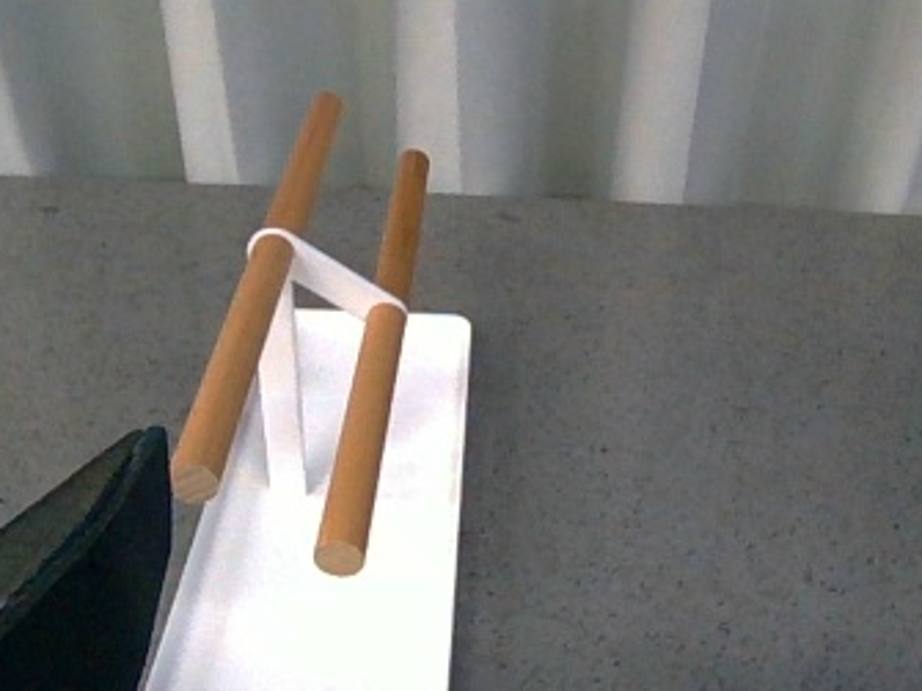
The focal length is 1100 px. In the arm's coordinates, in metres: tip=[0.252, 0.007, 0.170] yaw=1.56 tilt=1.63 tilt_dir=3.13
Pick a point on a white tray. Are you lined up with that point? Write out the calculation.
White tray: pixel (282, 656)
Spot straight below the gripper: below the image
Error right in the image ~ -0.087 m
Error up in the image ~ 0.219 m
Image right, in the arm's axes = (cos(yaw), sin(yaw)) = (cos(1.56), sin(1.56)) = (0.011, 1.000)
Image up, in the arm's axes = (-sin(yaw), cos(yaw)) = (-1.000, 0.011)
Move = error right * image right + error up * image up = -0.087 * (0.011, 1.000) + 0.219 * (-1.000, 0.011) = (-0.220, -0.085) m
Goal = tip + move = (0.252, 0.007) + (-0.220, -0.085) = (0.032, -0.078) m
Distance to move = sqrt((-0.220)**2 + (-0.085)**2) = 0.236 m
Lined up (within 0.02 m)? 0.236 >= 0.02, so no
